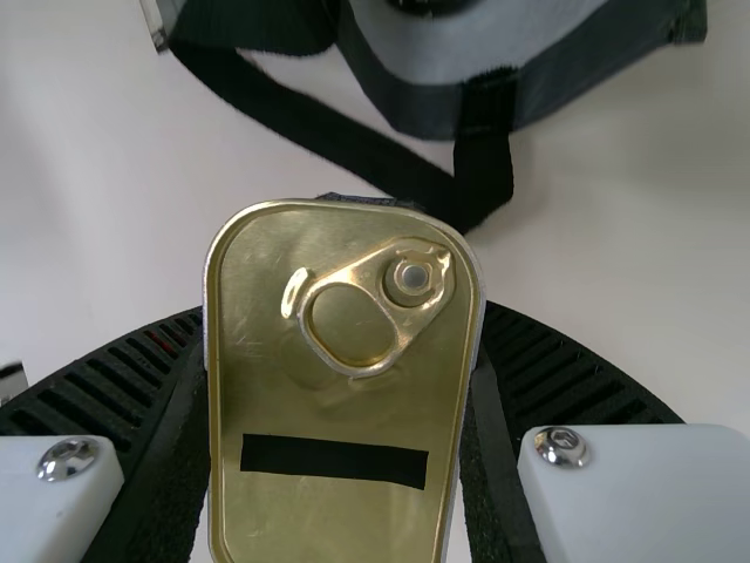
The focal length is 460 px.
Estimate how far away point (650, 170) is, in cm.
22.1
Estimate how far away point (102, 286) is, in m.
0.237
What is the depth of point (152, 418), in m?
0.078
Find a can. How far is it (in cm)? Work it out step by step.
Location: (345, 307)
Endpoints: (209, 381), (468, 381)
Size in pixels = 468 − 209 = 259 px
True size ≈ 5.2 cm
Depth = focal length × true size ÷ size in pixels = 460 × 5.2 ÷ 259 = 9.2 cm
